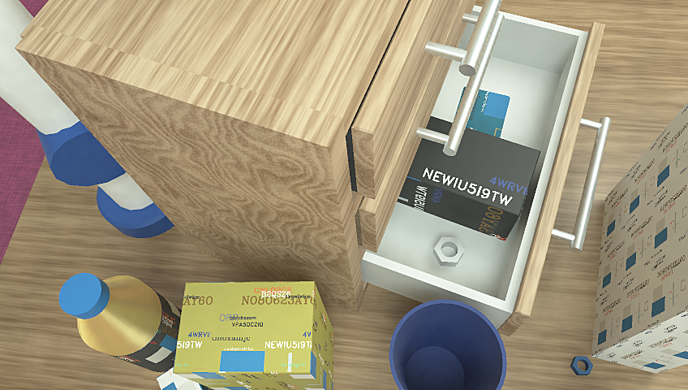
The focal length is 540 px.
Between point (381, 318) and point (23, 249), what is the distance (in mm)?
401

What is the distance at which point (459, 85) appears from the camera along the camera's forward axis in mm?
625

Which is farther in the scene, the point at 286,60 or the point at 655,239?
the point at 655,239

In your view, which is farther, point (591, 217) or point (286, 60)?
point (591, 217)

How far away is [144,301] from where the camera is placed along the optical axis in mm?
416

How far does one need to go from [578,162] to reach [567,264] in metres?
0.12

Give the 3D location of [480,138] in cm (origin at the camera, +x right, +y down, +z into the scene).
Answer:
(13.2, -5.5, 51.9)

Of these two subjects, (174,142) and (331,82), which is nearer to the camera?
(331,82)

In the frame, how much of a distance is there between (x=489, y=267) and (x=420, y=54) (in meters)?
0.27

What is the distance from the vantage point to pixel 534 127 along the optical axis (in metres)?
0.59

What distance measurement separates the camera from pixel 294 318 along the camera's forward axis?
365 mm

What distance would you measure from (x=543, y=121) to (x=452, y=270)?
8.10 inches

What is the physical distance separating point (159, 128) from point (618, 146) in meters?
0.51

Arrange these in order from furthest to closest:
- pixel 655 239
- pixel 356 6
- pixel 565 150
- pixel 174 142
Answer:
pixel 565 150
pixel 655 239
pixel 174 142
pixel 356 6

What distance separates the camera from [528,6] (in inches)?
27.48

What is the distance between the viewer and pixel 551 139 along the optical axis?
51.3cm

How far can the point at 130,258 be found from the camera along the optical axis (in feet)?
1.90

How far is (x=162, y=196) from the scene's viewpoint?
17.22 inches

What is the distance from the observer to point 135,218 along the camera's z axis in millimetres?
561

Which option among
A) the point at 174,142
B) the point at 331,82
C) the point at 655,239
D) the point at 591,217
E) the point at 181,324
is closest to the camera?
the point at 331,82

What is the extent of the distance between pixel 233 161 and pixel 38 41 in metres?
0.12

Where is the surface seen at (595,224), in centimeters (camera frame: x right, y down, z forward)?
(26.4, 3.1, 56.1)

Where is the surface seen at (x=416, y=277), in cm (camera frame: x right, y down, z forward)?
(6.3, 7.1, 46.3)
